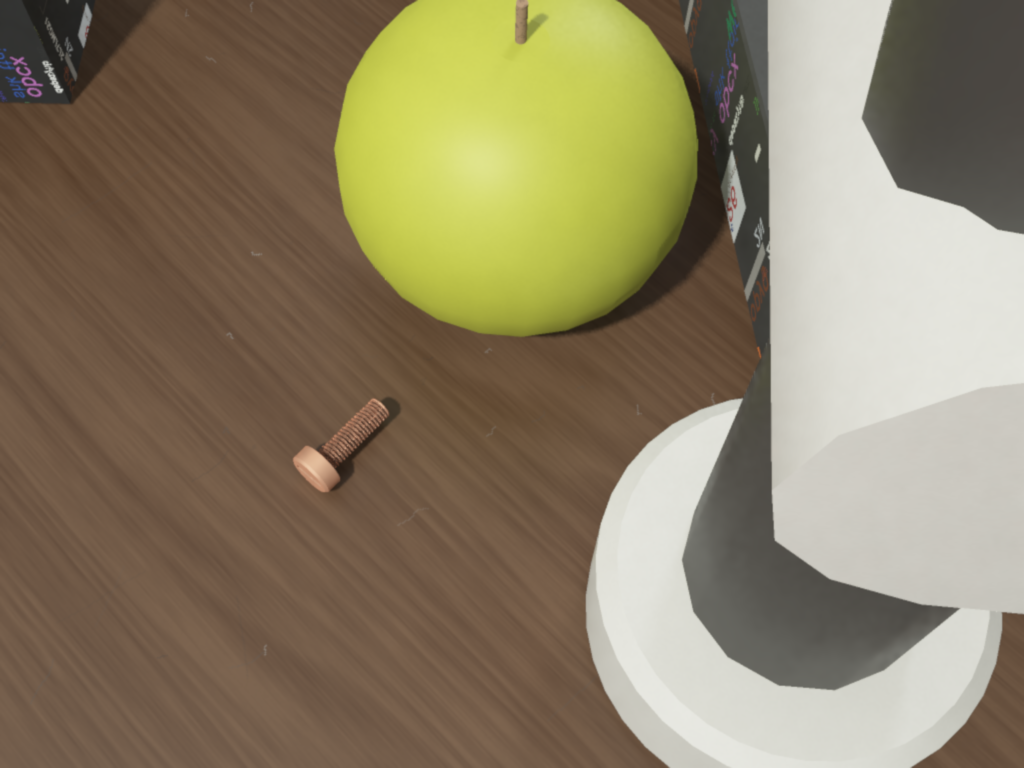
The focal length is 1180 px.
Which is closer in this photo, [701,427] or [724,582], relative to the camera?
[724,582]

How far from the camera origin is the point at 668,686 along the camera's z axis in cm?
22.5

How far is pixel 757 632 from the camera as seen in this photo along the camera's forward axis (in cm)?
20.9

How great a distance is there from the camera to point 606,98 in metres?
0.242

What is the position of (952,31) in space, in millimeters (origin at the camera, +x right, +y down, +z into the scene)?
(35, -28, 93)

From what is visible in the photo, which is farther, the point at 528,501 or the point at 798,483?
the point at 528,501

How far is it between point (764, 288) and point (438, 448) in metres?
0.089

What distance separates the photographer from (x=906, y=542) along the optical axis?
4.98 inches

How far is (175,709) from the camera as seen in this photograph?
25.5 cm

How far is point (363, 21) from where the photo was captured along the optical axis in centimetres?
34.8

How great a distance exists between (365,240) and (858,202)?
16.5 cm

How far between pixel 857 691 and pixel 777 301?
0.414 feet

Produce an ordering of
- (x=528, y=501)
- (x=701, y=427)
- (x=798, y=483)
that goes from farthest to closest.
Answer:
(x=528, y=501) > (x=701, y=427) > (x=798, y=483)

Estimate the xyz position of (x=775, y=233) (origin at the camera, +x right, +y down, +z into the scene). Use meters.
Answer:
(0.029, -0.017, 0.130)

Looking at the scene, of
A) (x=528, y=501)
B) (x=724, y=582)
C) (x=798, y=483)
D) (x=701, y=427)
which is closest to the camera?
(x=798, y=483)

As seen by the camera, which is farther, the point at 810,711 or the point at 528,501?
the point at 528,501

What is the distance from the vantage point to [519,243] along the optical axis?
0.243 m

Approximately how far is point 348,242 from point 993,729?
19.5 centimetres

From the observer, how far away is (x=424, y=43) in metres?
0.247

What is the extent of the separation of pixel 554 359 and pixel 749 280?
0.178 feet

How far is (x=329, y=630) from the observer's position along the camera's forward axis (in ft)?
0.866

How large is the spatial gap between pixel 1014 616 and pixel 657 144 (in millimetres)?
135

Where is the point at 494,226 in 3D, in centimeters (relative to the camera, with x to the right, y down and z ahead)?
(-0.4, -3.2, 24.1)
